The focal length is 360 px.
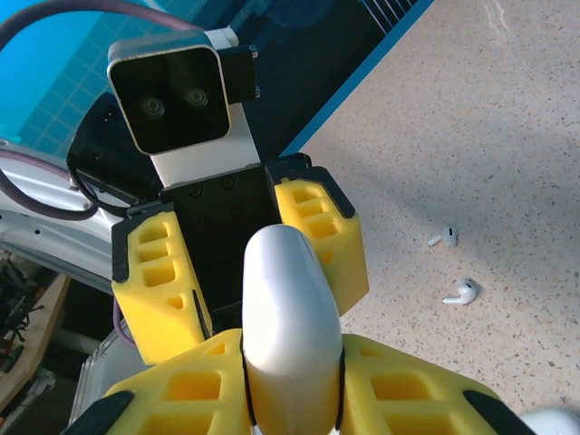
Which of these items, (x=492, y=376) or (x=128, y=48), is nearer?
(x=128, y=48)

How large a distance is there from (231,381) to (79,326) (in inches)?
77.22

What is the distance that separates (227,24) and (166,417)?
728 millimetres

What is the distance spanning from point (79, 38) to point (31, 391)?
63.36 inches

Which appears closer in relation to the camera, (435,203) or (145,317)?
(145,317)

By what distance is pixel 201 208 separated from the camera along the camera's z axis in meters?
0.17

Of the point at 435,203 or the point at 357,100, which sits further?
the point at 357,100

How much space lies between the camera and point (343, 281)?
0.397ft

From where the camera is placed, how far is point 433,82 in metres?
0.54

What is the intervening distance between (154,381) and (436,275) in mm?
348

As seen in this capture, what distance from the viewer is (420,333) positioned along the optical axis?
1.129ft

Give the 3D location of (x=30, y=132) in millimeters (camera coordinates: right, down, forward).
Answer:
(-476, -161, 640)

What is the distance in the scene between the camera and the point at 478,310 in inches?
12.51

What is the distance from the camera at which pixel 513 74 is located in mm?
435

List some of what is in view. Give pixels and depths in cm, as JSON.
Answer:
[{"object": "charging case", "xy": [287, 308], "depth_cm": 7.0}]

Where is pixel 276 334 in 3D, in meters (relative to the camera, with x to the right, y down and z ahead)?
(-0.003, 0.022, 0.068)

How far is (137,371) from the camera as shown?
71.6cm

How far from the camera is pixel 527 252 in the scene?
314 millimetres
